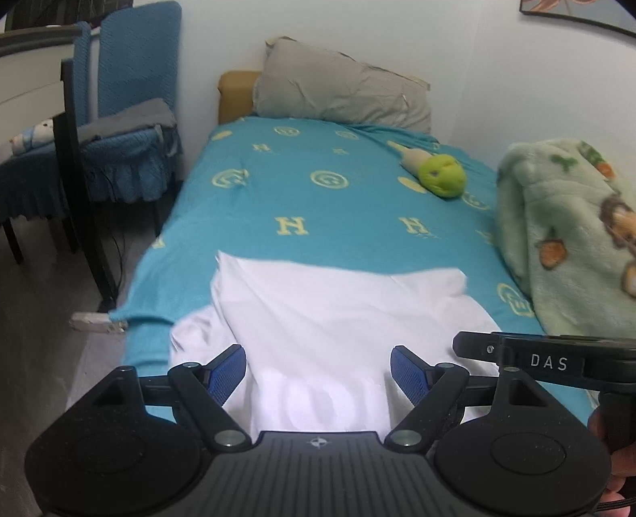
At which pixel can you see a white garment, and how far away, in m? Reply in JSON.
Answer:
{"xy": [328, 316], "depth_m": 0.240}

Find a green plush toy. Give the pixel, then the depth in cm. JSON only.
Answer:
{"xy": [441, 177], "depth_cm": 65.1}

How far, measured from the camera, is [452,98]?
1224 mm

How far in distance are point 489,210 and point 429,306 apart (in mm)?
532

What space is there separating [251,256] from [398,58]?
1.23 metres

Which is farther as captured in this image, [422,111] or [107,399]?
[422,111]

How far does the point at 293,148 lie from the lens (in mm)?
725

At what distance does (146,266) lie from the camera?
0.35m

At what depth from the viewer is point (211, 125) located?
3.748 feet

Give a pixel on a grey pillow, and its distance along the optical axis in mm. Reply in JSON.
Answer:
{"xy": [340, 96], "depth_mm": 966}

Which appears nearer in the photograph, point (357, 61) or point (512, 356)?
point (512, 356)

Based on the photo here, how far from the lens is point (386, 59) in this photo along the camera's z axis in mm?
1081

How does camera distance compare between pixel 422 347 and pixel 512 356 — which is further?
pixel 422 347

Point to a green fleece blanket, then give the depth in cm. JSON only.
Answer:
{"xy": [574, 231], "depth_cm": 29.9}

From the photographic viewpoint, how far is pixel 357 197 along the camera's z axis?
21.50 inches

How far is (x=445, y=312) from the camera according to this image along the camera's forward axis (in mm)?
273

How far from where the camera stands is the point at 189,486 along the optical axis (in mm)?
40

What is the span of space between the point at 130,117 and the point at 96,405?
3.709ft

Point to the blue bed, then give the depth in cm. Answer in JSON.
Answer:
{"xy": [316, 207], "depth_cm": 48.7}

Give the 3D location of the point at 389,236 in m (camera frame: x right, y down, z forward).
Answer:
(0.108, -0.033, 0.445)

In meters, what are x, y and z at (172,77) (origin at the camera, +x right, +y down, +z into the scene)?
(-0.587, -0.746, 0.951)

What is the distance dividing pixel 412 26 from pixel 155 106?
3.690 ft
